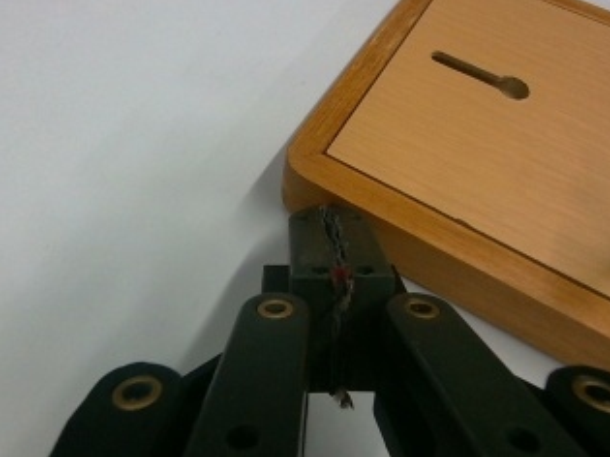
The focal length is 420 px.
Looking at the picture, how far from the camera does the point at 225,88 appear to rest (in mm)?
144

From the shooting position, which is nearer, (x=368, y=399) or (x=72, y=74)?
(x=368, y=399)

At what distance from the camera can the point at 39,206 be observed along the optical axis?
115 mm

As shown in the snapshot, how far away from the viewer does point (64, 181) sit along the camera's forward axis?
0.392ft

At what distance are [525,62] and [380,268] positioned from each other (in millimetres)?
100

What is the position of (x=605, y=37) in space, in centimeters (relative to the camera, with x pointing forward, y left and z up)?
(14.3, -9.9, 6.3)

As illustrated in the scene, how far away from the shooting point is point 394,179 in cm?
10.6

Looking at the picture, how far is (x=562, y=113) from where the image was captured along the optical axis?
0.124m

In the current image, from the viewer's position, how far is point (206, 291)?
10.8 centimetres

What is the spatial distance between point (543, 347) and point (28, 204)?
140mm

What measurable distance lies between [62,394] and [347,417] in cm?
6.6

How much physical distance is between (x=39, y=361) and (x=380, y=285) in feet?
0.270

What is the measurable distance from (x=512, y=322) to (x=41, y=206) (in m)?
0.129

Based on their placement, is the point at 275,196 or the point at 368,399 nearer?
the point at 368,399

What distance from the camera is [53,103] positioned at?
133 millimetres

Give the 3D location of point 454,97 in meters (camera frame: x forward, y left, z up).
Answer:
(0.122, -0.042, 0.037)

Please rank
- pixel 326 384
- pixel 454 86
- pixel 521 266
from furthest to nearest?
pixel 454 86, pixel 521 266, pixel 326 384

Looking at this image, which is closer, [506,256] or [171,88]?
[506,256]

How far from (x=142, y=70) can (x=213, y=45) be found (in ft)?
0.092

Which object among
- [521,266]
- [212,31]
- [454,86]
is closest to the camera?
[521,266]

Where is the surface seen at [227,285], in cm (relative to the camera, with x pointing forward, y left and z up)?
(11.0, 2.0, -1.5)

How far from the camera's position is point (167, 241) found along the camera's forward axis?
114mm

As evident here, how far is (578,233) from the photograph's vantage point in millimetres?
104
